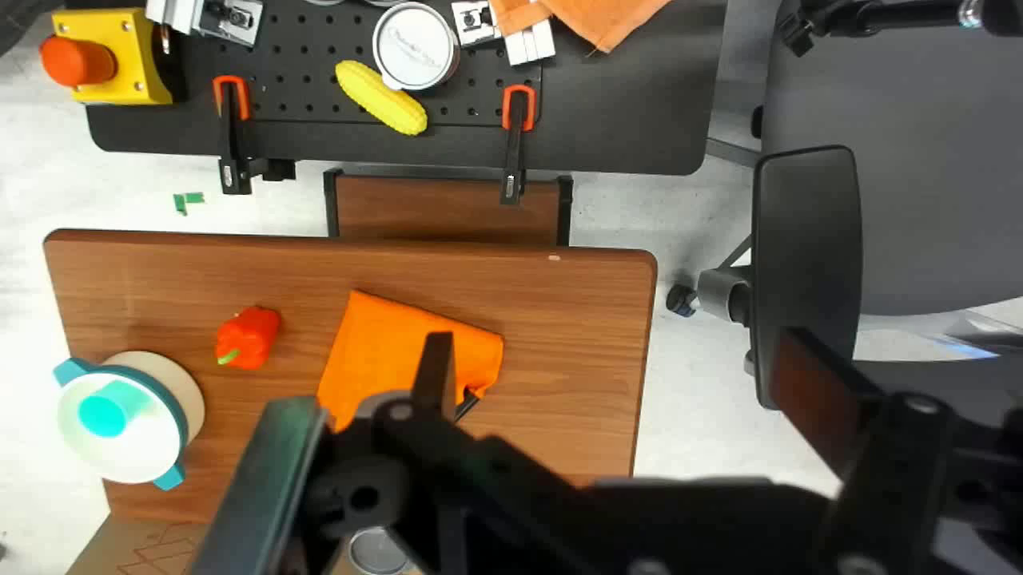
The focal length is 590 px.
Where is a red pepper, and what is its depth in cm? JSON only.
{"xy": [248, 336], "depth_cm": 53.4}
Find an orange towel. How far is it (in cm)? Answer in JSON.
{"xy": [396, 340], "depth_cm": 57.6}
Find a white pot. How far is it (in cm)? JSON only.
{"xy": [174, 382], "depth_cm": 58.7}
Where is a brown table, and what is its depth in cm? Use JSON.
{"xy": [578, 359], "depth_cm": 58.1}
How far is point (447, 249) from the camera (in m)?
0.559
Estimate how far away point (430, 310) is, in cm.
57.2
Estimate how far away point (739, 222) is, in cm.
126.2
